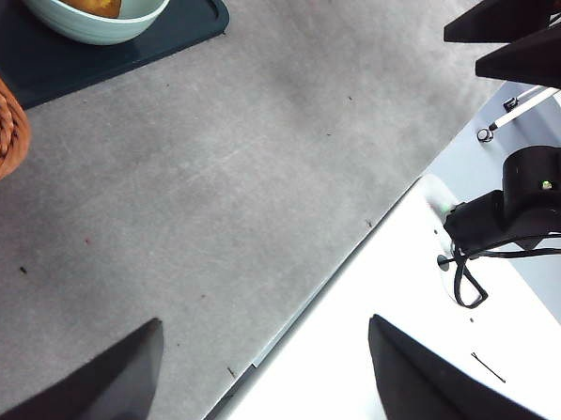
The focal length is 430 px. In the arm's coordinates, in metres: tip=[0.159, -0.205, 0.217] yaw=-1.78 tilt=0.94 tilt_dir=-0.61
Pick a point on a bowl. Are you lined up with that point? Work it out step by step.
Bowl: pixel (79, 25)
Going straight down, the gripper lands at: (129, 397)
Offset right in the image: about -0.080 m
Offset up in the image: about 0.234 m
Image right, in the arm's axes = (cos(yaw), sin(yaw)) = (cos(-1.78), sin(-1.78)) = (-0.208, -0.978)
Image up, in the arm's axes = (-sin(yaw), cos(yaw)) = (0.978, -0.208)
Move = offset right * image right + offset up * image up = -0.080 * (-0.208, -0.978) + 0.234 * (0.978, -0.208) = (0.245, 0.030) m
New position = tip + move = (0.159, -0.205) + (0.245, 0.030) = (0.404, -0.175) m
Length of the move = sqrt(0.245^2 + 0.030^2) = 0.247 m
Lined up (within 0.02 m)? 0.247 >= 0.02, so no
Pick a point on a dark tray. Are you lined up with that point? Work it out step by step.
Dark tray: pixel (44, 66)
Going straight down, the gripper lands at: (129, 397)
Offset right in the image: about -0.098 m
Offset up in the image: about 0.228 m
Image right, in the arm's axes = (cos(yaw), sin(yaw)) = (cos(-1.78), sin(-1.78)) = (-0.208, -0.978)
Image up, in the arm's axes = (-sin(yaw), cos(yaw)) = (0.978, -0.208)
Move = offset right * image right + offset up * image up = -0.098 * (-0.208, -0.978) + 0.228 * (0.978, -0.208) = (0.243, 0.048) m
New position = tip + move = (0.159, -0.205) + (0.243, 0.048) = (0.402, -0.157) m
Length of the move = sqrt(0.243^2 + 0.048^2) = 0.248 m
Lined up (within 0.02 m)? 0.248 >= 0.02, so no
